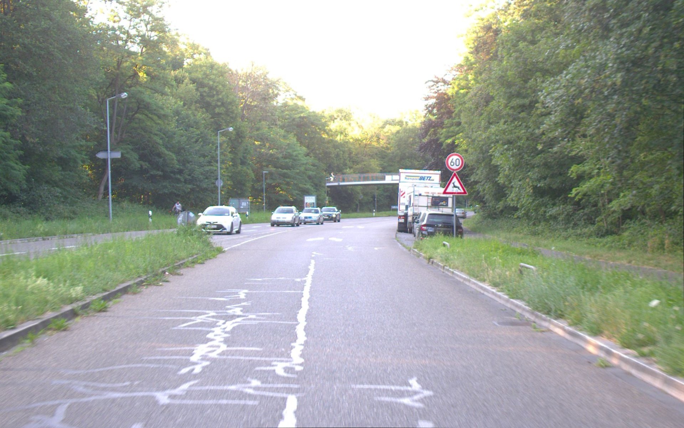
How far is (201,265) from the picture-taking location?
28837mm

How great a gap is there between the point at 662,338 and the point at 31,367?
244 inches

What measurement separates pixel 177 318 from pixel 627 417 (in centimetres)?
865

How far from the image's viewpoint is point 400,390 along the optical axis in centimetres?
1024

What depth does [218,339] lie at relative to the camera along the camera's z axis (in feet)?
46.2

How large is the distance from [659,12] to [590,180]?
3454 cm

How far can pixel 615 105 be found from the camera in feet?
60.5

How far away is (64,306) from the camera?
1589 cm

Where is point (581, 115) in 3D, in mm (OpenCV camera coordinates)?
(3974, -1536, 20059)

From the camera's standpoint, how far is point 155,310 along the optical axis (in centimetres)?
1778

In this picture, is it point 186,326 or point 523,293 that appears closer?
point 186,326

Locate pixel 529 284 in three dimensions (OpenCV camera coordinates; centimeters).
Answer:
(291, 114, 1869)

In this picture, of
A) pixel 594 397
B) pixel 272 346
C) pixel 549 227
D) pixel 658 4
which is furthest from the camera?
pixel 549 227

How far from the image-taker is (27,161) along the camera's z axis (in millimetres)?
62629

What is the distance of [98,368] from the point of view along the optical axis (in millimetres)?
11513

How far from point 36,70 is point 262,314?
186 ft

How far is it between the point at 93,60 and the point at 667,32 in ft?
186

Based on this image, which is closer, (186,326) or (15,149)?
(186,326)

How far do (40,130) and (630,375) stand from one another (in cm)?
5889

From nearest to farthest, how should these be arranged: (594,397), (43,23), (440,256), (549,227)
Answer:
(594,397) < (440,256) < (549,227) < (43,23)

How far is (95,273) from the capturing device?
20.4m

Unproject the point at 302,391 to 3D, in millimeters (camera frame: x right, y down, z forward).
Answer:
(-310, 1501, 10143)

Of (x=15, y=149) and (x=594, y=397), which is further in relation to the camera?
(x=15, y=149)
